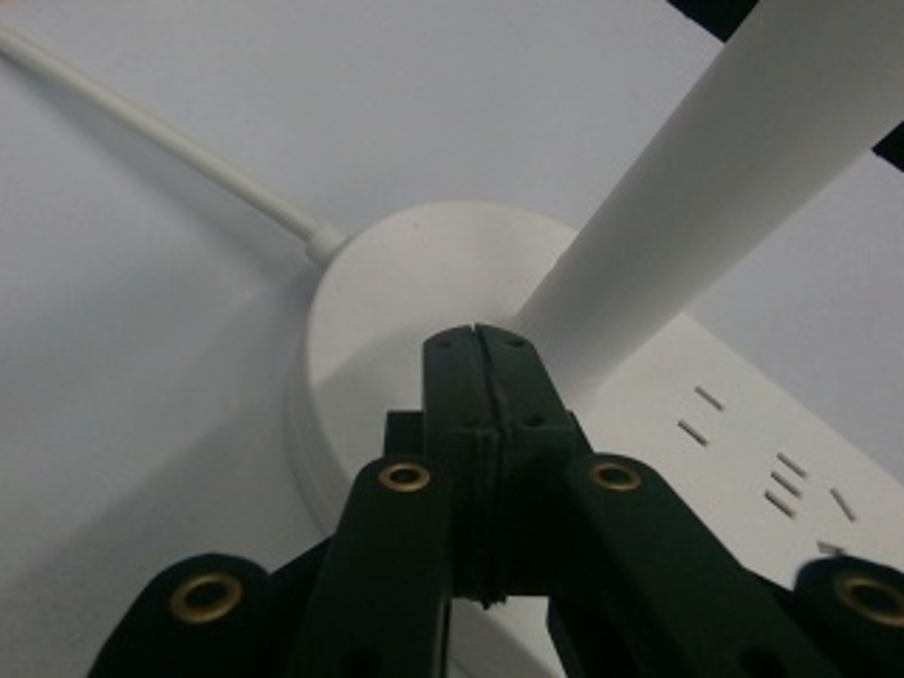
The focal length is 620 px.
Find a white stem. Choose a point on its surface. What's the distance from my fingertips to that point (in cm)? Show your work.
Where the fingertips would meet: pixel (467, 380), depth ≈ 11.4 cm
White stem: pixel (829, 66), depth ≈ 6.6 cm
Forward = object depth − fingertip depth = 6.6 − 11.4 = -4.8 cm
Right of the fingertips ≈ 3.5 cm
Down from the fingertips ≈ -3.7 cm
Distance = √(forward² + right² + down²) = √((-4.8)² + 3.5² + (-3.7)²) = 7.0 cm
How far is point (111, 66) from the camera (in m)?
0.19
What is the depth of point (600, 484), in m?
0.07
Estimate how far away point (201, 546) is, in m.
0.12
